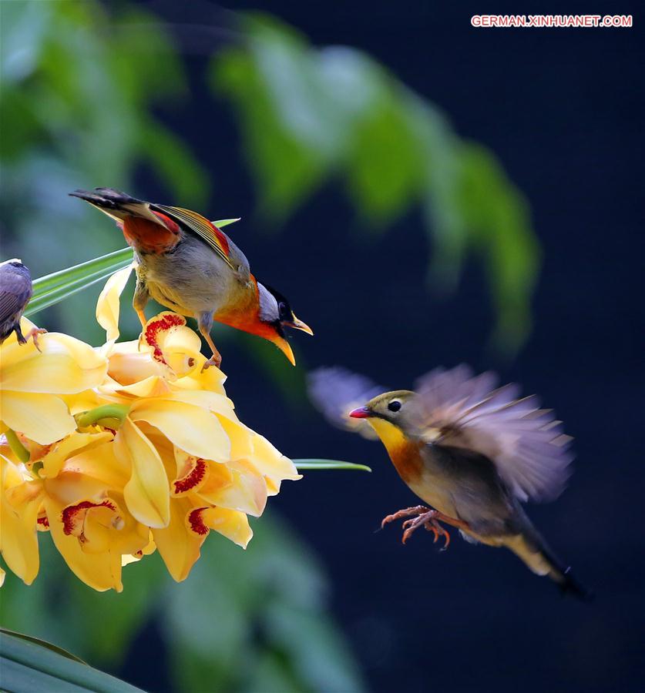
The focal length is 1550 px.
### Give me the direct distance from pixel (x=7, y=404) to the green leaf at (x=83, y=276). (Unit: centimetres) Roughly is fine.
Roughly 11 centimetres.

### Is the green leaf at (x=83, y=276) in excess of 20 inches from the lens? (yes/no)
yes

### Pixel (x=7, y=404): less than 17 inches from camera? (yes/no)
no

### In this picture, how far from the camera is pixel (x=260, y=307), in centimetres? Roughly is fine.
It's about 77 centimetres away.

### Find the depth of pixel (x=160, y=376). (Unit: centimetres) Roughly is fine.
Close to 70 centimetres.

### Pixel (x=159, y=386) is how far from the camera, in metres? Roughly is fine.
0.70 metres or so.

